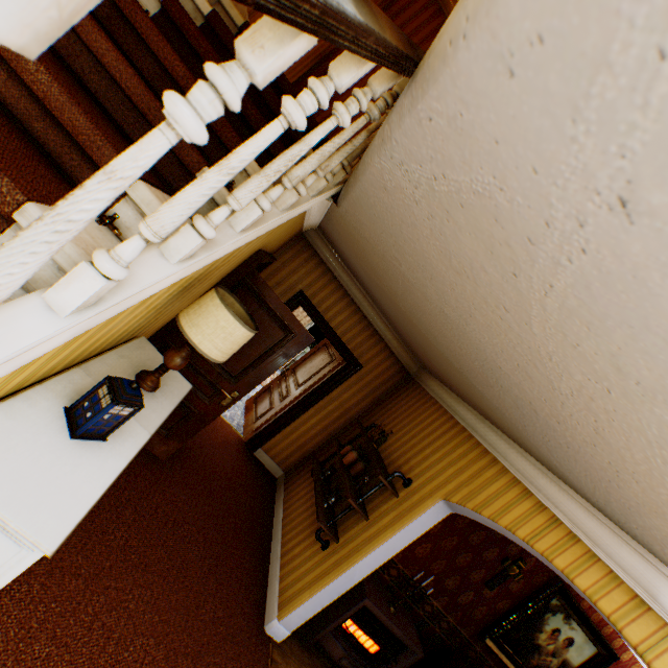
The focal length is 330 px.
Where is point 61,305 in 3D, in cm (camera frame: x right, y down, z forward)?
(-75, -8, 91)

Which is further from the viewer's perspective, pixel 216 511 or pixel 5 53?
pixel 216 511

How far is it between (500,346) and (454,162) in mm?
1082

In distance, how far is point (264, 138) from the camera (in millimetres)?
903

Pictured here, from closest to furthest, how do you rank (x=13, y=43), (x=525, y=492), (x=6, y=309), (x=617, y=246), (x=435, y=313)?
(x=13, y=43)
(x=617, y=246)
(x=6, y=309)
(x=435, y=313)
(x=525, y=492)

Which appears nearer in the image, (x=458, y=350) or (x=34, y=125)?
(x=34, y=125)

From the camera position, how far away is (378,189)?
1771 millimetres

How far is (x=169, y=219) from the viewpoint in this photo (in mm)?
909

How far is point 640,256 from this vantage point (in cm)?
71

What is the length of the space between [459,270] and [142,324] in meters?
1.97

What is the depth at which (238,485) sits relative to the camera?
15.8 ft

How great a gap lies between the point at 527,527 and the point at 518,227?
105 inches

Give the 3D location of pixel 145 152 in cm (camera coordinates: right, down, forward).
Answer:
(-33, -32, 58)

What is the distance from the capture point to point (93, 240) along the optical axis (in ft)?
3.90

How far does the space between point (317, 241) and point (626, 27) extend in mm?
4777

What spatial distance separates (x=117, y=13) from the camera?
1775 millimetres

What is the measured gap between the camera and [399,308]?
12.0ft

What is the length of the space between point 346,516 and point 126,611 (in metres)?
2.31

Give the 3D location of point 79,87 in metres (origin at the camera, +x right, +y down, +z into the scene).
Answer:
(-1.13, -1.10, 1.49)

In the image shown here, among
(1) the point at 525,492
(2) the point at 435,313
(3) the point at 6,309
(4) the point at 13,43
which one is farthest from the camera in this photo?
(1) the point at 525,492

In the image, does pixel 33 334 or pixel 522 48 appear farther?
pixel 33 334

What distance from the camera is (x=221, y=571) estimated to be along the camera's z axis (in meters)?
3.52

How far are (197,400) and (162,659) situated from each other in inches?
83.1
